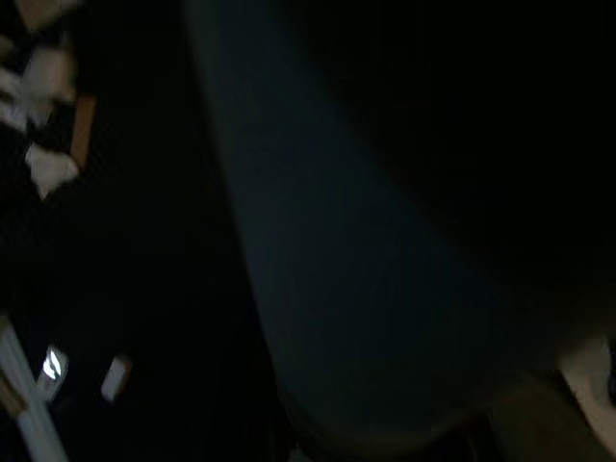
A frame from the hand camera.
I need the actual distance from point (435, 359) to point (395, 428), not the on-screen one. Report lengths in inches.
1 inch

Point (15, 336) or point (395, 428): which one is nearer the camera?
Point (395, 428)

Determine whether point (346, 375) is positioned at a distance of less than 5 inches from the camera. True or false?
True

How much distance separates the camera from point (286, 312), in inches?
3 inches

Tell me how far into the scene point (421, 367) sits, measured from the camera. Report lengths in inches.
3 inches

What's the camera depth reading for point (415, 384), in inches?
3 inches

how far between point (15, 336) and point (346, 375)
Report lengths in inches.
40 inches

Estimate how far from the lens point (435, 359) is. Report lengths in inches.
4 inches

